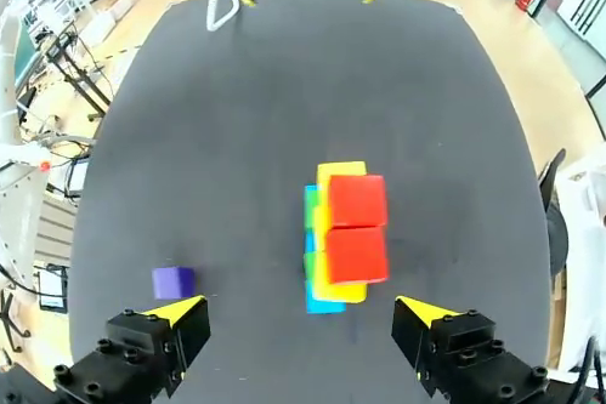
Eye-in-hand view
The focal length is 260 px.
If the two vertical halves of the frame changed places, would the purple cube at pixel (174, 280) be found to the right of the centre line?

Yes.

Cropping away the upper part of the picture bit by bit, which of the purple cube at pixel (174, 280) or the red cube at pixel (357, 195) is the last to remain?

The purple cube.

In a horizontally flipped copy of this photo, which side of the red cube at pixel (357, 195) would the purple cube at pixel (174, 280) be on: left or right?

Right.

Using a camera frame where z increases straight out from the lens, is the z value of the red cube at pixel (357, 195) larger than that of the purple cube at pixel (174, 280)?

No.

